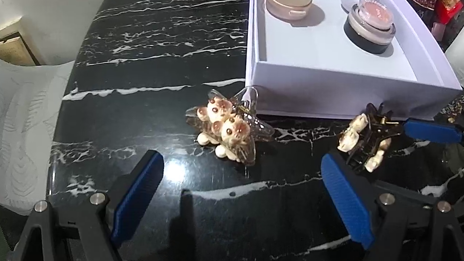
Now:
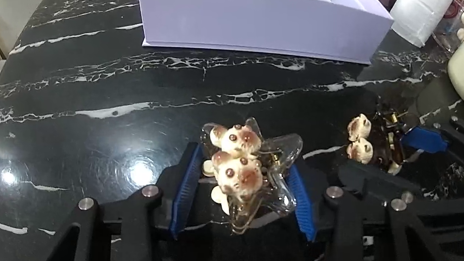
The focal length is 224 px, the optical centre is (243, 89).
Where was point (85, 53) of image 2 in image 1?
[175, 116]
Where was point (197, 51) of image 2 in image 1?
[301, 120]
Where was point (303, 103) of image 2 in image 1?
[388, 169]
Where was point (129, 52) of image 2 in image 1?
hidden
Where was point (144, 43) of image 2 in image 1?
hidden
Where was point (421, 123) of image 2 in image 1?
out of view
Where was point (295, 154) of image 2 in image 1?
hidden
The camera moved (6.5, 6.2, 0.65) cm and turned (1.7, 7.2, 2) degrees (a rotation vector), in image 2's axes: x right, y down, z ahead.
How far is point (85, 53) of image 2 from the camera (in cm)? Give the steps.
In image 1: (175, 116)
Lens distortion: too large to triangulate
Depth ≈ 16.3 cm
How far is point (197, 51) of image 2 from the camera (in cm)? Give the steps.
In image 1: (301, 120)
Lens distortion: small
With the camera's turn undone = (301, 120) rotated by (-1.7, -7.2, -2) degrees = (273, 124)
Disparity in x = 273 - 197 = 76 px
Pixels from centre = 273 - 243 = 30 px
Depth = (focal length · move right - pixels from centre · move ahead) / disparity = (224 · 6.5 - 30 · 0.65) / 76 = (1456 - 19.5) / 76 = 1436.5 / 76 = 18.9 cm
